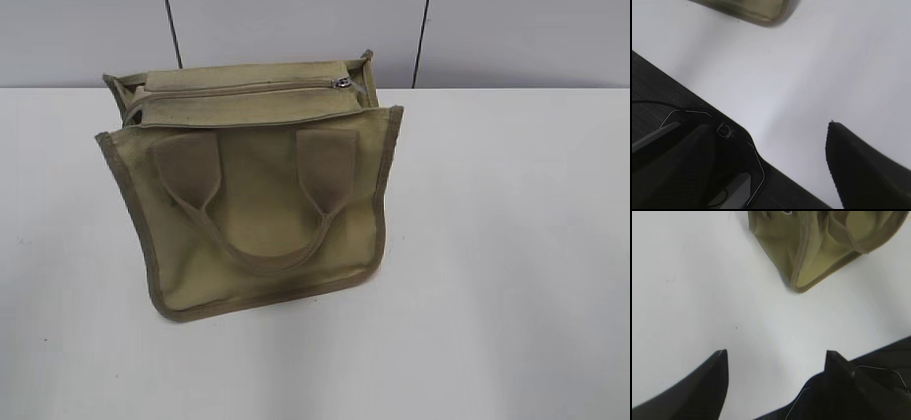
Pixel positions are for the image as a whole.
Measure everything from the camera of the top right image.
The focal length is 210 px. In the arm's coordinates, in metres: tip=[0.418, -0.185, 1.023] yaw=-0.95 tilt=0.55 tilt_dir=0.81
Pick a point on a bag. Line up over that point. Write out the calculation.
Bag: at (750, 11)
Where the gripper would land: (783, 126)
Error right in the picture: about -0.058 m
Error up in the picture: about 0.208 m
Picture right, in the arm's axes = (cos(yaw), sin(yaw)) = (cos(-0.95), sin(-0.95)) = (0.582, -0.813)
Picture up, in the arm's axes = (-sin(yaw), cos(yaw)) = (0.813, 0.582)
Move = error right * picture right + error up * picture up = -0.058 * (0.582, -0.813) + 0.208 * (0.813, 0.582) = (0.135, 0.168) m
New position = tip + move = (0.418, -0.185) + (0.135, 0.168) = (0.553, -0.017) m
Distance to move = sqrt(0.135^2 + 0.168^2) = 0.216 m
Lined up before the move (within 0.02 m)? 0.216 >= 0.02, so no
